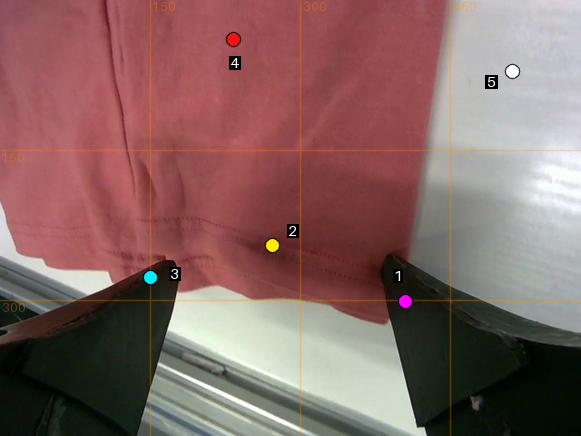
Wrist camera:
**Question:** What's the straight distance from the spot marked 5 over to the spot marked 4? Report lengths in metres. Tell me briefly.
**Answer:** 0.092 m or so.

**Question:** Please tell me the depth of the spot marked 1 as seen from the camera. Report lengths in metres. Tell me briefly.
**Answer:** 0.124 m.

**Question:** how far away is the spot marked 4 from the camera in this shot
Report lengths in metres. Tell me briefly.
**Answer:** About 0.128 m.

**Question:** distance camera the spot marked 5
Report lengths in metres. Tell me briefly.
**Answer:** Somewhere near 0.106 m.

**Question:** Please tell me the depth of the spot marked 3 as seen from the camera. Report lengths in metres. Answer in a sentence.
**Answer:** That's 0.121 m.

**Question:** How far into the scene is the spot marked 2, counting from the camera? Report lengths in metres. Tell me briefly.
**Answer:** Close to 0.165 m.

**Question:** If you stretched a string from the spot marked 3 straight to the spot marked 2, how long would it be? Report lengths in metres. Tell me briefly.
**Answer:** Looks like 0.059 m.

